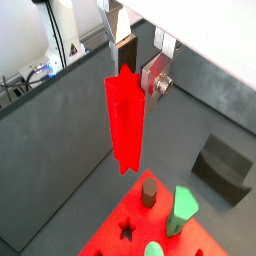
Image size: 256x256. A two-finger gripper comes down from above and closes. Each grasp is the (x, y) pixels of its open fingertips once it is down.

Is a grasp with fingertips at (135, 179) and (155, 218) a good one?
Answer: No

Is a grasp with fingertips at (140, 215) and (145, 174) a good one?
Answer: Yes

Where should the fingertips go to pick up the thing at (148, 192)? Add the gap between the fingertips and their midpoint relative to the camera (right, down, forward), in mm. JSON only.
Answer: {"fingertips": [[139, 190], [158, 200]], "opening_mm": 45, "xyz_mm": [53, 110, 346]}

